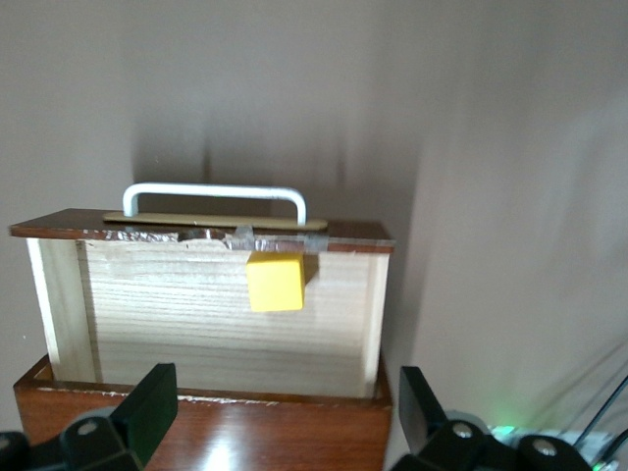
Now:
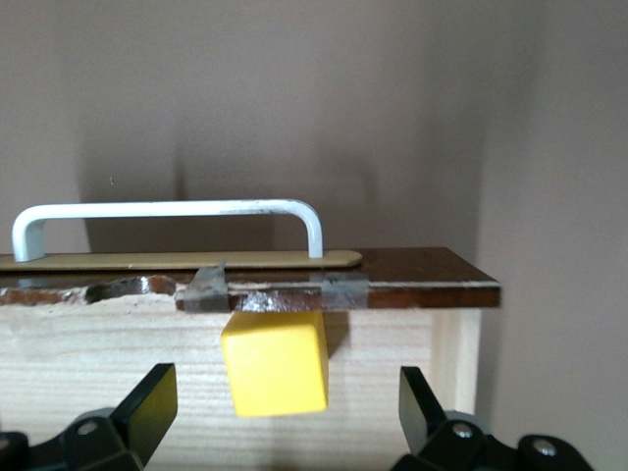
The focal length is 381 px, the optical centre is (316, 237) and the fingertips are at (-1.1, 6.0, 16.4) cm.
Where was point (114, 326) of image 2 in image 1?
[172, 258]
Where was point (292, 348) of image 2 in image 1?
[286, 272]
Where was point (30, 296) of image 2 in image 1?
[142, 237]
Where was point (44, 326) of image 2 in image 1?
[127, 256]
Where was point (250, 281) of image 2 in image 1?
[266, 234]
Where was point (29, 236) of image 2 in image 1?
[134, 201]
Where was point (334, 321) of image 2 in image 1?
[309, 261]
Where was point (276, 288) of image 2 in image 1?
[279, 239]
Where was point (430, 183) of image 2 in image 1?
[381, 172]
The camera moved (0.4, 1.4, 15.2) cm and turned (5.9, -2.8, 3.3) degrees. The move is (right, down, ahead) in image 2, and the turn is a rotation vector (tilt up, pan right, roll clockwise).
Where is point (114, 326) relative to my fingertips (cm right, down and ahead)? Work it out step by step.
Same point in image 1: (172, 258)
Lens distortion: small
With the camera's turn undone = (172, 258) rotated by (-5.9, 2.8, -3.3) degrees = (194, 305)
Disparity in x = 194 - 114 = 80 px
Pixels from centre = 194 - 316 = -122 px
Depth = (focal length * move right - pixels from centre * move ahead) / disparity = (381 * 0.4 - (-122) * 15.2) / 80 = (152.4 - (-1854.4)) / 80 = 2006.8 / 80 = 25.1 cm
Right of the camera: about -13.5 cm
Down from the camera: about 5.9 cm
From the fingertips = (right, down, depth) - fingertips = (-13.5, 5.9, 25.1) - (-1.1, 6.0, 16.4) = (-12.4, -0.1, 8.7) cm
Between the fingers? no
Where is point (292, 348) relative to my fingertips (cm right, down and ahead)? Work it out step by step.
Same point in image 1: (286, 272)
Lens distortion: small
With the camera's turn undone = (286, 272) rotated by (-5.9, 2.8, -3.3) degrees = (308, 313)
Disparity in y = 313 - 348 = -35 px
Pixels from centre = 313 - 237 = 76 px
Depth = (focal length * move down - pixels from centre * move ahead) / disparity = (381 * 1.4 - 76 * 15.2) / (-35) = (533.4 - 1155.2) / (-35) = -621.8 / (-35) = 17.8 cm
Right of the camera = (x - centre x) * depth / focal length = (292 - 316) * 17.8 / 381 = -1.1 cm
Down from the camera = (y - centre y) * depth / focal length = (348 - 237) * 17.8 / 381 = 5.2 cm
From the fingertips = (right, down, depth) - fingertips = (-1.1, 5.2, 17.8) - (-1.1, 6.0, 16.4) = (0.0, -0.8, 1.4) cm
Between the fingers? no
